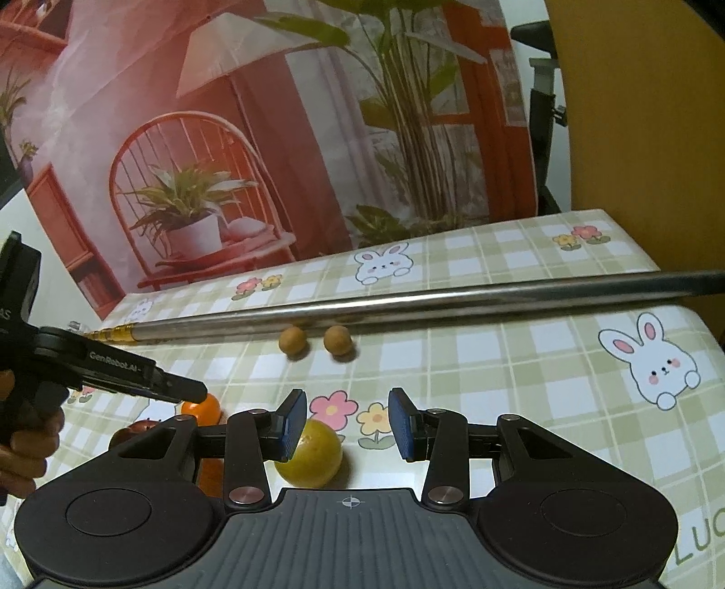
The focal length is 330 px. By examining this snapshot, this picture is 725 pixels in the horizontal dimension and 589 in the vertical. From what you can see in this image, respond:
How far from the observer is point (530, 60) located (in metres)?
0.56

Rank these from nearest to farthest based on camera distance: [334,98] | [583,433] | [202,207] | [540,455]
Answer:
[540,455] < [583,433] < [334,98] < [202,207]

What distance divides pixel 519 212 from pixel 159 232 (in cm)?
80.6

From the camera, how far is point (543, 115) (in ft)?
2.09

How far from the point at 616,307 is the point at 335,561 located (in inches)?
12.68

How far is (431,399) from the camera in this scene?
247 millimetres

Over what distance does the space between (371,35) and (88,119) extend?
0.65 metres

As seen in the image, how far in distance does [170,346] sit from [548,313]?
0.46m

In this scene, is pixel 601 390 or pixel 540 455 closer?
pixel 540 455

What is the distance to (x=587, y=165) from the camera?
36.2 centimetres

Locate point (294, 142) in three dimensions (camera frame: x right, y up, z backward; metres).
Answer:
(-0.099, 0.326, -0.570)

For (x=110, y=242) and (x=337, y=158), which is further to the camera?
(x=110, y=242)

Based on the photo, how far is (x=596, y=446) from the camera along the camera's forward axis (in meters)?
0.16

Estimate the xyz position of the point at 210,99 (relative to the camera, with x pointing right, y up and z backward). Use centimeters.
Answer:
(-26.0, 41.2, -51.1)

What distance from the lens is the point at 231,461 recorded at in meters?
0.07

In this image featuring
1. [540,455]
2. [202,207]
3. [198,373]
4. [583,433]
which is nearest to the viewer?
[540,455]

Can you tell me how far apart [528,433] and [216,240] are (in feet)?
2.47

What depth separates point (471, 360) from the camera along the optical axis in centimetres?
26.1

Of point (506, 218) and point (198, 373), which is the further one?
point (506, 218)

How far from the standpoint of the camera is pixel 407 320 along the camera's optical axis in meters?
0.32

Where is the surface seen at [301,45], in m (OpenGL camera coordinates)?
(-0.080, 0.471, -0.445)

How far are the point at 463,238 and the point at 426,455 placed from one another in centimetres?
37.5

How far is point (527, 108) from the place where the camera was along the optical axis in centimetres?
65.8
